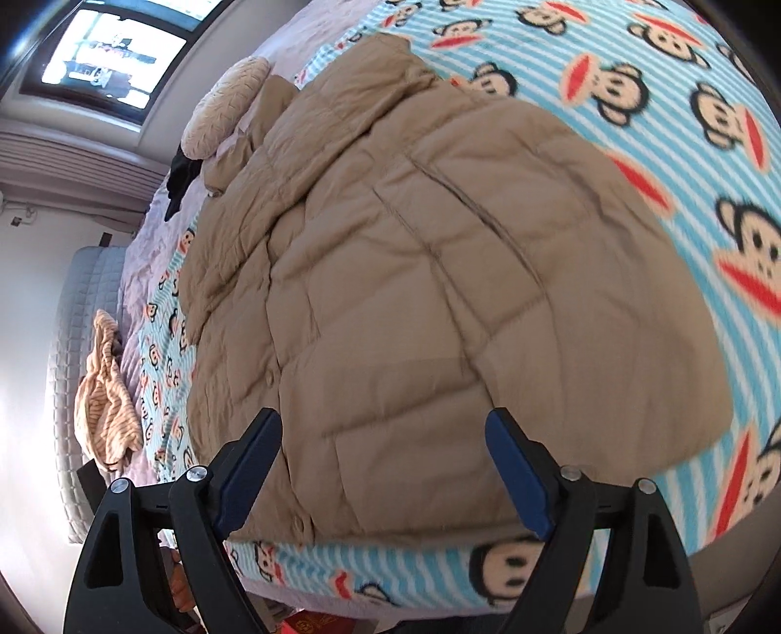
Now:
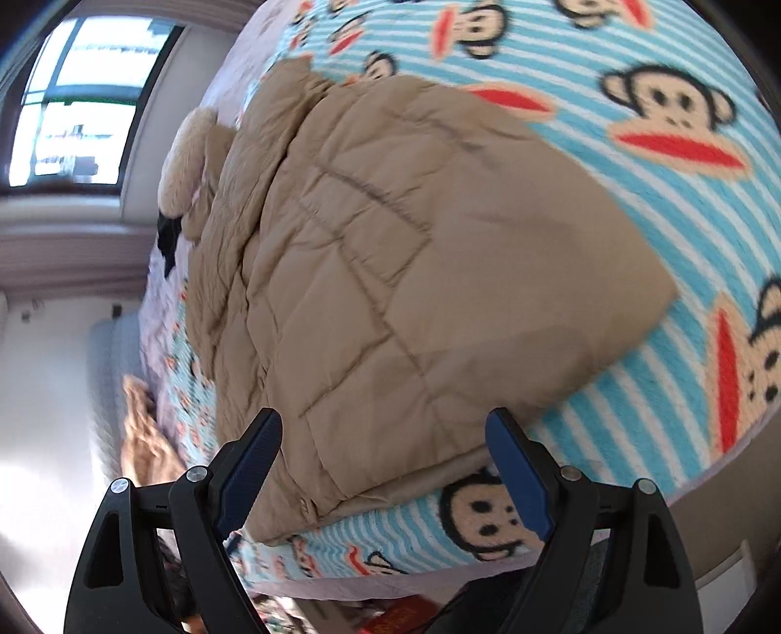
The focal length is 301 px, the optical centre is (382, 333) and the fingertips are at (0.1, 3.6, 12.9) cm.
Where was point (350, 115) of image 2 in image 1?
[465, 121]
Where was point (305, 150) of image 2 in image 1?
[398, 137]
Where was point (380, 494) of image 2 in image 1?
[412, 538]
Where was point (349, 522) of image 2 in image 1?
[348, 549]
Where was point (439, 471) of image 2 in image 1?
[492, 530]
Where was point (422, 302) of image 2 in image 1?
[524, 362]
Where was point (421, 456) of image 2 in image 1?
[480, 513]
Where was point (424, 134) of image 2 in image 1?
[558, 182]
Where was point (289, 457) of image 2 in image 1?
[297, 473]
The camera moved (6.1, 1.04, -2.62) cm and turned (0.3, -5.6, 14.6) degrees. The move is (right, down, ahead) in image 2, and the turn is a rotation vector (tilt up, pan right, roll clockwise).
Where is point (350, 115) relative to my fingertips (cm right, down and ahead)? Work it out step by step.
Match in image 1: (465, 121)
Lens distortion: too large to triangulate
Depth ≈ 18.7 cm
Right of the camera ≈ -2.5 cm
Down from the camera ≈ -16.8 cm
From the fingertips = (right, down, depth) - fingertips = (-2.5, -16.8, 18.7) - (0.1, 3.6, 12.9) = (-2.6, -20.4, 5.8) cm
Would the fingertips close on that exact spot? no
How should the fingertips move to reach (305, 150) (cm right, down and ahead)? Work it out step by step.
Match in image 1: (398, 137)
Lens distortion: too large to triangulate
Depth ≈ 23.0 cm
Right of the camera ≈ -7.0 cm
Down from the camera ≈ -16.5 cm
From the fingertips = (right, down, depth) - fingertips = (-7.0, -16.5, 23.0) - (0.1, 3.6, 12.9) = (-7.1, -20.1, 10.1) cm
Would the fingertips close on that exact spot? no
